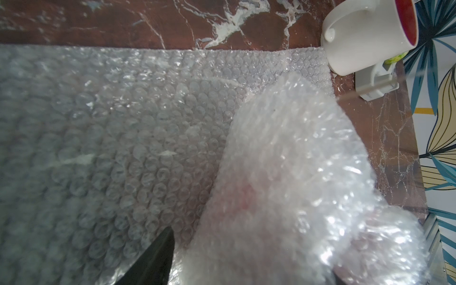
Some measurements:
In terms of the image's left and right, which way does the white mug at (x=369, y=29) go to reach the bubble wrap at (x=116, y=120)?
left
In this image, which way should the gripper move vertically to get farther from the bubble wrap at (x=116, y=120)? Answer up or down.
down
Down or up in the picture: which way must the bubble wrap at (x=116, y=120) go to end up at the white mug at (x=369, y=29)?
up
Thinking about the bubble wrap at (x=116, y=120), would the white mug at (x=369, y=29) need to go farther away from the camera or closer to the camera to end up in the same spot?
closer
